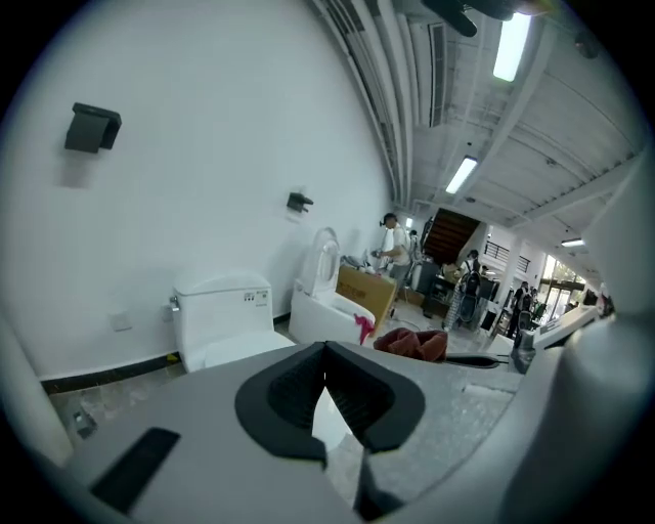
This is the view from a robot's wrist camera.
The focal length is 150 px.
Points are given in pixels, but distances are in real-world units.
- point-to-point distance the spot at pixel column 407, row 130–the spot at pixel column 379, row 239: 2.70 m
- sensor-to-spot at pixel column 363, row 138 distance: 1.65 m
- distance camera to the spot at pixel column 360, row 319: 1.00 m
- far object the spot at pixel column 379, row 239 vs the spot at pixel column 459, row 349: the spot at pixel column 379, row 239
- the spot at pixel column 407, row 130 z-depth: 1.56 m
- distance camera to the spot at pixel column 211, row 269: 0.70 m
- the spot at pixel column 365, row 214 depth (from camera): 2.51 m
